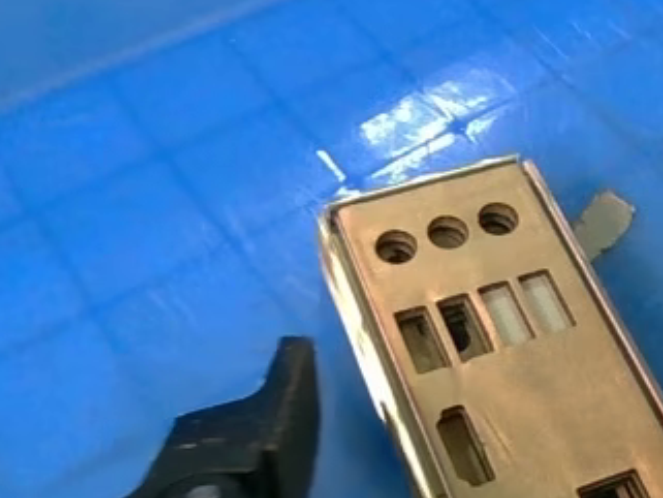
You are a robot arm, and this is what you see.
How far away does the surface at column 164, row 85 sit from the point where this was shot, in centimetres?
22.7 cm.

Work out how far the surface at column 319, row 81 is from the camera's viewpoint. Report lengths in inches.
8.9 in.

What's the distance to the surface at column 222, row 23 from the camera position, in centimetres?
23.8 cm.

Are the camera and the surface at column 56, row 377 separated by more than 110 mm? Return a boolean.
True

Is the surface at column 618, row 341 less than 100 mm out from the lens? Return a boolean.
False

